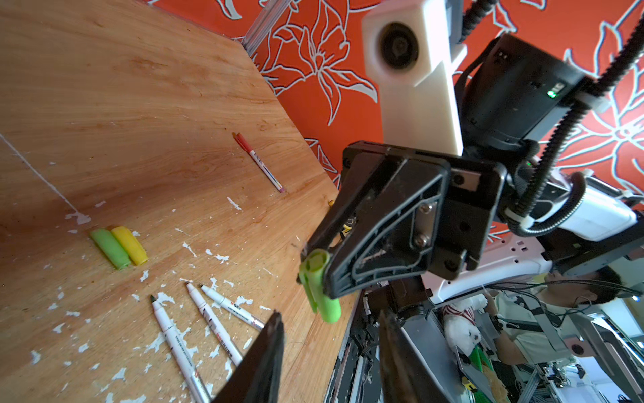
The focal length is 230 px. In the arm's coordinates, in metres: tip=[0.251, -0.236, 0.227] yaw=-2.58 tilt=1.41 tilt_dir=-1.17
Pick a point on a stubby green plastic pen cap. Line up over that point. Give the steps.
Stubby green plastic pen cap: pixel (325, 305)
Spot straight below the gripper: below the picture
Offset right in the picture ~ 0.004 m
Offset up in the picture ~ 0.010 m
Picture right, in the arm's axes = (cos(yaw), sin(yaw)) = (cos(-2.58), sin(-2.58)) = (-0.846, -0.533)
Picture up, in the arm's axes = (-sin(yaw), cos(yaw)) = (0.533, -0.846)
Move = offset right * picture right + offset up * picture up = 0.004 * (-0.846, -0.533) + 0.010 * (0.533, -0.846) = (0.002, -0.011) m
Target = tip + move = (0.251, -0.236) + (0.002, -0.011) = (0.253, -0.247) m
Distance to move = sqrt(0.002**2 + (-0.011)**2) = 0.011 m
Lined up before the move (within 0.02 m)? 0.011 < 0.02, so yes
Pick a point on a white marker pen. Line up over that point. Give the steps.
White marker pen: pixel (204, 308)
Spot straight below the gripper: below the picture
Offset right in the picture ~ 0.018 m
Offset up in the picture ~ 0.080 m
Picture right, in the arm's axes = (cos(yaw), sin(yaw)) = (cos(-2.58), sin(-2.58)) = (-0.846, -0.533)
Picture up, in the arm's axes = (-sin(yaw), cos(yaw)) = (0.533, -0.846)
Move = offset right * picture right + offset up * picture up = 0.018 * (-0.846, -0.533) + 0.080 * (0.533, -0.846) = (0.027, -0.077) m
Target = tip + move = (0.251, -0.236) + (0.027, -0.077) = (0.278, -0.313) m
Distance to move = sqrt(0.027**2 + (-0.077)**2) = 0.082 m
Lined up before the move (within 0.02 m)? 0.082 >= 0.02, so no
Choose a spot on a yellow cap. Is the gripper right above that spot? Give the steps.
Yellow cap: pixel (121, 232)
Spot straight below the gripper: below the picture
Offset right in the picture ~ -0.089 m
Offset up in the picture ~ 0.114 m
Picture right, in the arm's axes = (cos(yaw), sin(yaw)) = (cos(-2.58), sin(-2.58)) = (-0.846, -0.533)
Picture up, in the arm's axes = (-sin(yaw), cos(yaw)) = (0.533, -0.846)
Move = offset right * picture right + offset up * picture up = -0.089 * (-0.846, -0.533) + 0.114 * (0.533, -0.846) = (0.136, -0.049) m
Target = tip + move = (0.251, -0.236) + (0.136, -0.049) = (0.387, -0.285) m
Distance to move = sqrt(0.136**2 + (-0.049)**2) = 0.145 m
Lined up (within 0.02 m)? 0.145 >= 0.02, so no
